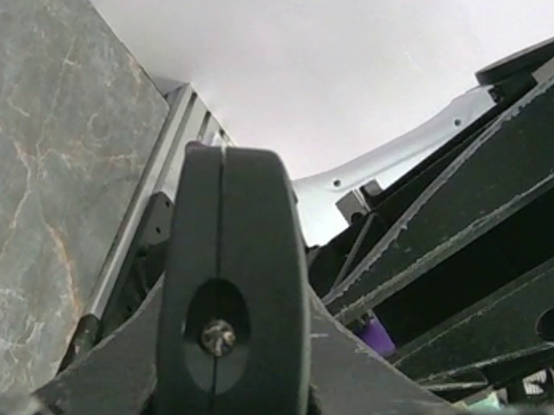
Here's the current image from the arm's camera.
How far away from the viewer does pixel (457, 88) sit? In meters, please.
~0.799 meters
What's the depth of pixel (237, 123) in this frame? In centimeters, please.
~84.8 centimeters
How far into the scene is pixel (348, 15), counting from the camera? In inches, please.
~29.6 inches
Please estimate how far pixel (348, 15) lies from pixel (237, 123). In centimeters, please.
~19.3 centimeters
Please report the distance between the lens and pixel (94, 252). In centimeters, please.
~55.0 centimeters
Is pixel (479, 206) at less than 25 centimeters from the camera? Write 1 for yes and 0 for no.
1
